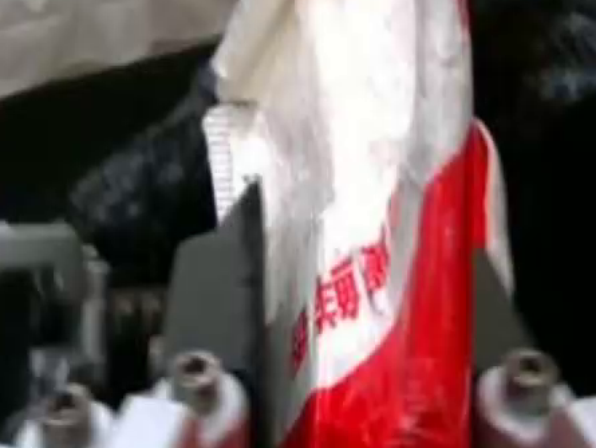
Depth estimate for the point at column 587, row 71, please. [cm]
17.6cm.
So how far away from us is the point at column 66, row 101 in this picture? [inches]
21.4in.
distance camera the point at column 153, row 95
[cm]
60.8cm.
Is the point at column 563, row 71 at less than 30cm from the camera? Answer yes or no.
Yes.
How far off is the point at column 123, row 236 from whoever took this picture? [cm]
18.9cm.
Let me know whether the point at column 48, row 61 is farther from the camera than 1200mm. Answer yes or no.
No.
